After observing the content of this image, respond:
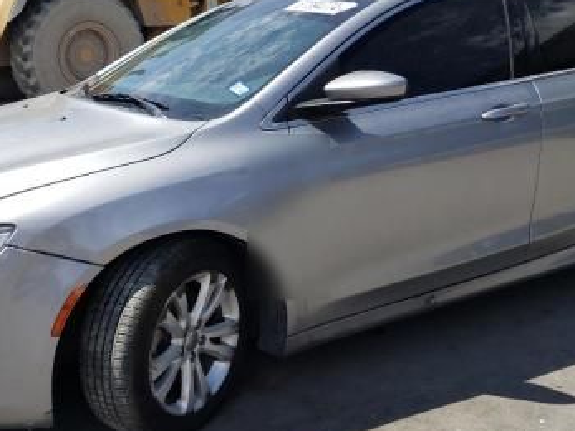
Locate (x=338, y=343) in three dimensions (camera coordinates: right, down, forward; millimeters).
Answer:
(224, 560, 4038)

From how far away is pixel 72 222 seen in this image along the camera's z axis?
9.40 feet

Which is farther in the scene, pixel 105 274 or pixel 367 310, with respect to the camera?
pixel 367 310

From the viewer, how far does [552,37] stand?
422cm

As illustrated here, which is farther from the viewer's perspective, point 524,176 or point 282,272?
point 524,176

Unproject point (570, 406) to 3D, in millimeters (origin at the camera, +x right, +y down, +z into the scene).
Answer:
(1057, 714, 3453)

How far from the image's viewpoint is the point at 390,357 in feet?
12.8

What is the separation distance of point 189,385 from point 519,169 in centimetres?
171

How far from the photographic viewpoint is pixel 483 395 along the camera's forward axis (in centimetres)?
355

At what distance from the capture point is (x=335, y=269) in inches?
136

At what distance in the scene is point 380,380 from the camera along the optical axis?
12.1 ft

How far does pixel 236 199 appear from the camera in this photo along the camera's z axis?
317 cm

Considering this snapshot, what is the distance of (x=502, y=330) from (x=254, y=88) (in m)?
1.63

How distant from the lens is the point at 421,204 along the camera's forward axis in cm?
366

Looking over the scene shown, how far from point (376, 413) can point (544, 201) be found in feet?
4.30

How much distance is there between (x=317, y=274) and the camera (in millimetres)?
3419

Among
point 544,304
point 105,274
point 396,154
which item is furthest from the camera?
point 544,304

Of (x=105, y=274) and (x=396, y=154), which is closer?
(x=105, y=274)

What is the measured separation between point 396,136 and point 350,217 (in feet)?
1.25

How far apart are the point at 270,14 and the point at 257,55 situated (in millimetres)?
410

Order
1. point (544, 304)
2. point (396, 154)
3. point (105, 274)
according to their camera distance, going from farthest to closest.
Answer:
point (544, 304) → point (396, 154) → point (105, 274)

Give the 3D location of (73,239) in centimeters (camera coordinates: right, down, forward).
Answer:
(-66, 7, 286)

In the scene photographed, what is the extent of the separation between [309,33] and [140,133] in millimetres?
834
